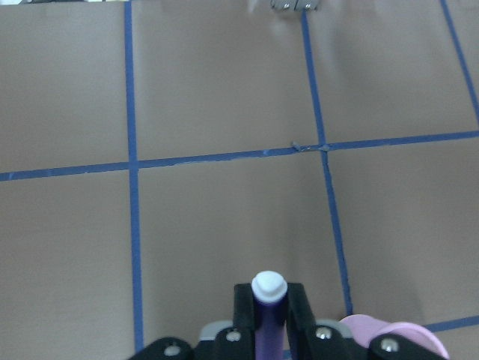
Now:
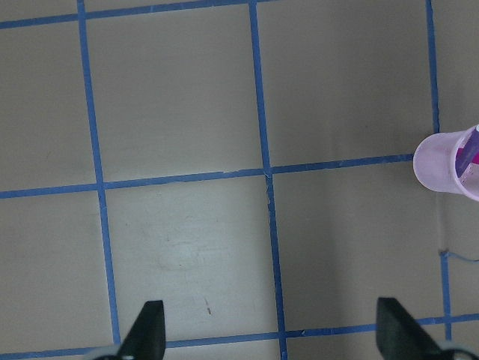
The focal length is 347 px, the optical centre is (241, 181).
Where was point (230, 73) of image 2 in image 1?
[102, 249]
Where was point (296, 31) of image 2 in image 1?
[183, 199]
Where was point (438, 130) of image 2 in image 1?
[354, 310]
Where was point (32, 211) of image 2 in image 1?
out of view
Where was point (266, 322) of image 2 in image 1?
out of view
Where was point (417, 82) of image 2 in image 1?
[323, 253]
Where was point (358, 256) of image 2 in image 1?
out of view
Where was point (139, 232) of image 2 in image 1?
out of view
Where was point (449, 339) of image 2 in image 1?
out of view
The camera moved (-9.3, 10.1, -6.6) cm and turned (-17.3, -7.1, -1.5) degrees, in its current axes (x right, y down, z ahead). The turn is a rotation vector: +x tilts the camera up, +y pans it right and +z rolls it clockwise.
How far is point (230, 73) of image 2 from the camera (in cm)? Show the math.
Match in image 1: (102, 249)
Lens distortion: small
Corrected for the turn = (102, 249) rotated by (17.3, 7.1, 1.5) degrees = (151, 140)
Shift in x = 151 − 230 = -79 px
Pixels from centre = 151 − 241 = -90 px
Depth = (focal length × move right − pixels from centre × move ahead) ÷ shift = (347 × (-9.3) − (-90) × (-6.6)) ÷ (-79) = (-3227.1 − 594) ÷ (-79) = -3821.1 ÷ (-79) = 48.4 cm
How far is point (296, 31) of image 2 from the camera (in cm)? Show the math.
Match in image 1: (183, 199)
Lens distortion: small
Corrected for the turn = (183, 199) rotated by (17.3, 7.1, 1.5) degrees = (227, 92)
Shift in x = 227 − 296 = -69 px
Pixels from centre = 227 − 241 = -14 px
Depth = (focal length × move right − pixels from centre × move ahead) ÷ shift = (347 × (-9.3) − (-14) × (-6.6)) ÷ (-69) = (-3227.1 − 92.4) ÷ (-69) = -3319.5 ÷ (-69) = 48.1 cm
